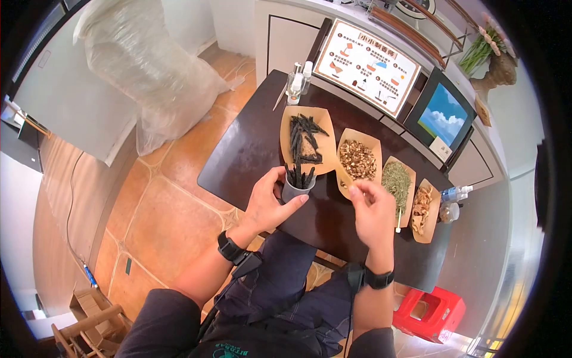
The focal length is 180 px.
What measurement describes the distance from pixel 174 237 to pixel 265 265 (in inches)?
30.06

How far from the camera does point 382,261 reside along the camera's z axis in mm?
225

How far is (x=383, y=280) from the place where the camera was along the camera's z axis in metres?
0.230

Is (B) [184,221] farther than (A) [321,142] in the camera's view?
Yes

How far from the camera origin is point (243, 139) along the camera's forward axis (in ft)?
1.344

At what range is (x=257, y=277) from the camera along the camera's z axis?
0.417 m

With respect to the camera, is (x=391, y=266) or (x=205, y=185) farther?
(x=205, y=185)

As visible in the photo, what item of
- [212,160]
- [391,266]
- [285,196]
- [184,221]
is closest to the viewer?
[391,266]

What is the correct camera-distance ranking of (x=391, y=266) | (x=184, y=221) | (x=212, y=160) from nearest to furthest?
(x=391, y=266) → (x=212, y=160) → (x=184, y=221)

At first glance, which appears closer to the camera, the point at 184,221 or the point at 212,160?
the point at 212,160

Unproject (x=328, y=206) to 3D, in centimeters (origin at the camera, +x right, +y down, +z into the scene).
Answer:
(15.3, 5.6, 47.3)

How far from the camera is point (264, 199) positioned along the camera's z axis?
0.314 meters

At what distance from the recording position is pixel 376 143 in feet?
1.279

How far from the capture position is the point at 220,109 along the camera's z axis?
3.460 ft

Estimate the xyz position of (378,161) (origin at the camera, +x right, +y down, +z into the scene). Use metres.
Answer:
(0.261, -0.058, 0.388)

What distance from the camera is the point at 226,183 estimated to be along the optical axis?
0.392m

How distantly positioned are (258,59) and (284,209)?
658mm

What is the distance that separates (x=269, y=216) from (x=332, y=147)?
0.208 metres

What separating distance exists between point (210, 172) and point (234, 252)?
7.18 inches

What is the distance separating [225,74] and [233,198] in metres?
1.149

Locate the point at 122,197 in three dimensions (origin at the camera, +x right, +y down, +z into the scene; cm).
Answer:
(-99.9, 7.7, 92.5)

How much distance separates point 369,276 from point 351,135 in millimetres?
316

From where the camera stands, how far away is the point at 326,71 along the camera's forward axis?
44.1cm
